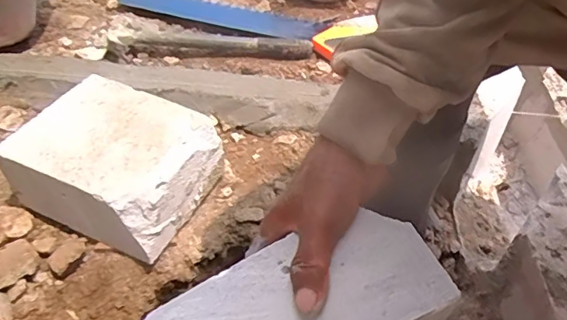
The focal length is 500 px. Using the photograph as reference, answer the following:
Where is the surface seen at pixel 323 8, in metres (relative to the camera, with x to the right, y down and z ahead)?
(0.085, -0.324, 1.052)

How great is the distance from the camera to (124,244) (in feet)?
1.960

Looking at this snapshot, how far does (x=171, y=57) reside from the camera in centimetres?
92.3

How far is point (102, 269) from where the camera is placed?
0.619 metres

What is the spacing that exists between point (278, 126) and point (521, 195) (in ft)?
2.429

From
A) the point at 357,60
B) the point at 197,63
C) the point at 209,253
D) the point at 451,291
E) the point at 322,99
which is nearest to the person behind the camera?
the point at 451,291

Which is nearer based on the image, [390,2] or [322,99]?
[390,2]

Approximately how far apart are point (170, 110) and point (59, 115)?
0.134m

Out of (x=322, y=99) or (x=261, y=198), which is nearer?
(x=261, y=198)

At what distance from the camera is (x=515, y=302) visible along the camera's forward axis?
0.670m

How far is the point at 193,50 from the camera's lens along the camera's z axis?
0.927 metres

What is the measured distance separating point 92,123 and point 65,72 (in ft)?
0.785

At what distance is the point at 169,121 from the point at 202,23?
0.401 metres

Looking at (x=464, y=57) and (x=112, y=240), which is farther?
(x=112, y=240)

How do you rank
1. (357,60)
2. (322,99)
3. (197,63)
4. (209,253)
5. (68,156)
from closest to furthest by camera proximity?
(357,60) < (68,156) < (209,253) < (322,99) < (197,63)

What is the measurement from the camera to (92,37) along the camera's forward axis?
3.103 ft

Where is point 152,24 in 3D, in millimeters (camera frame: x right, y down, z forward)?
(-247, -256, 947)

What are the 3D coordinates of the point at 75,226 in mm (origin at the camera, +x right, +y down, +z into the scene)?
(-248, 78, 627)

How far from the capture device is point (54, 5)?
100.6 cm

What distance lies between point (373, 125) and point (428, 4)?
3.78 inches

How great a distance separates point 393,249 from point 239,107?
1.571 feet

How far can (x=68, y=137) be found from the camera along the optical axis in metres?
0.608

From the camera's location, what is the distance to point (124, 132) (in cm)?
61.7
